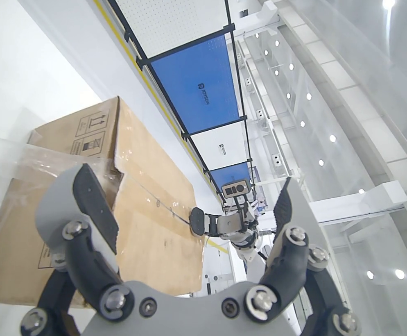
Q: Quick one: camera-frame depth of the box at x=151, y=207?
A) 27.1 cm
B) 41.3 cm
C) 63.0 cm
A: A) 27.1 cm
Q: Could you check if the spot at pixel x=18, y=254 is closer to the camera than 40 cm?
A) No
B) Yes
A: B) Yes
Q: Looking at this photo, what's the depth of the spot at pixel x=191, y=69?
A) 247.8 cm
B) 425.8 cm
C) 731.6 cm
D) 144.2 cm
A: A) 247.8 cm
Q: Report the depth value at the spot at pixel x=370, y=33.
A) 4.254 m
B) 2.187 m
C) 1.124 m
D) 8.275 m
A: A) 4.254 m
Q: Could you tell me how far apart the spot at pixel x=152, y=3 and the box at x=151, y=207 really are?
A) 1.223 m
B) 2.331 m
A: B) 2.331 m
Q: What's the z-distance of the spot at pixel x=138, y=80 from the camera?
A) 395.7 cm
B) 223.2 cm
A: B) 223.2 cm
